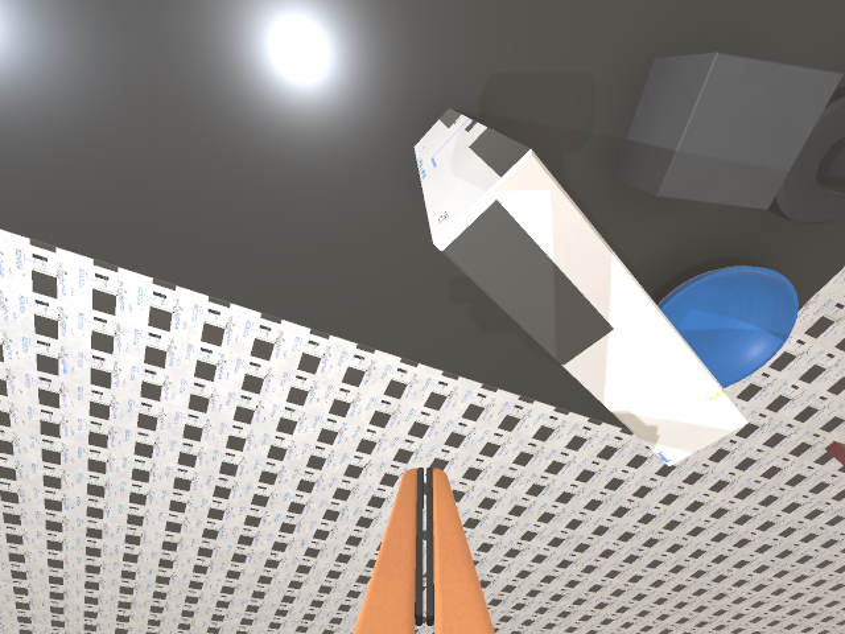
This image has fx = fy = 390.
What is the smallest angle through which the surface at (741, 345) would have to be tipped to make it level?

42 degrees

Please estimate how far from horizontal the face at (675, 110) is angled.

90 degrees

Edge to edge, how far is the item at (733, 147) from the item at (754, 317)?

5.4 centimetres

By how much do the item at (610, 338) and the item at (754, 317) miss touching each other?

8.6 centimetres

